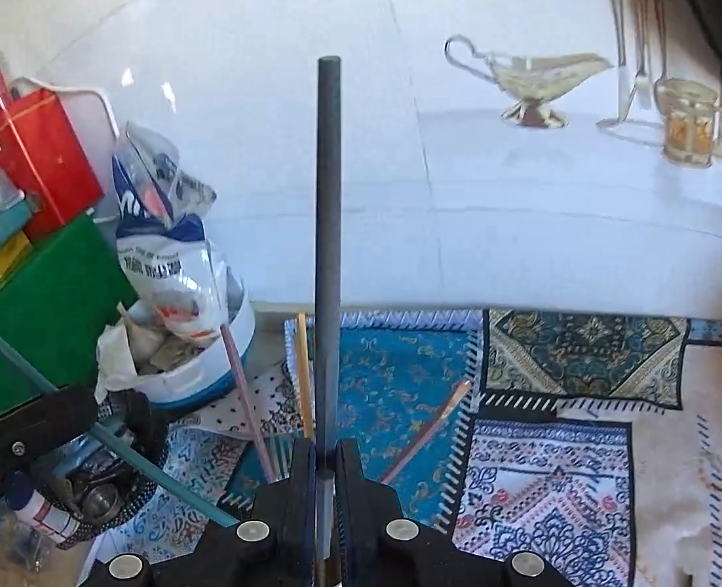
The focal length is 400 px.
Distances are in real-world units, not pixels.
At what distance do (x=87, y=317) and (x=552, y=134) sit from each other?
1.813 feet

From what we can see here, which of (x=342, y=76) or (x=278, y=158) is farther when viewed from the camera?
(x=278, y=158)

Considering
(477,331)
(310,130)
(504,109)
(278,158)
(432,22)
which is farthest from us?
(477,331)

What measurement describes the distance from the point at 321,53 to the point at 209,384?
35.2cm

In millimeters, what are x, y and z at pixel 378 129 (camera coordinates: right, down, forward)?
(18, -148, 343)

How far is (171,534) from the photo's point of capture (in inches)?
13.07

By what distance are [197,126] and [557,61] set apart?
34.9 cm

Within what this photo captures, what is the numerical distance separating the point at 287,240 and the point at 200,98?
0.620 feet

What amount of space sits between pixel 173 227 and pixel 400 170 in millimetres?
210

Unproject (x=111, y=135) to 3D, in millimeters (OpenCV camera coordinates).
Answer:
(-302, -211, 411)

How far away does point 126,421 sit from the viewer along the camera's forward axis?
0.378 meters

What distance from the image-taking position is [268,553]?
0.064 metres

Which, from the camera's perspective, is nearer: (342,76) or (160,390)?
(342,76)

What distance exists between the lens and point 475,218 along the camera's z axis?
0.372m

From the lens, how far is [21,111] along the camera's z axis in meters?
0.333

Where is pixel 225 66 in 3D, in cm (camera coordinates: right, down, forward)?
(-12.1, -22.4, 33.1)

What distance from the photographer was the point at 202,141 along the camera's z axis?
0.393 meters

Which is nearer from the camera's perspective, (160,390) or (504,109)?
(504,109)

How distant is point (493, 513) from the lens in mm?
304

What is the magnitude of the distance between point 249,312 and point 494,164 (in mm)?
310

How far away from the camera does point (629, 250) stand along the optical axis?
33.1 centimetres

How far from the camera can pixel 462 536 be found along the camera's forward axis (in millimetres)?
292

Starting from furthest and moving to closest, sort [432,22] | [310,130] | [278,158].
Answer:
[278,158] → [310,130] → [432,22]
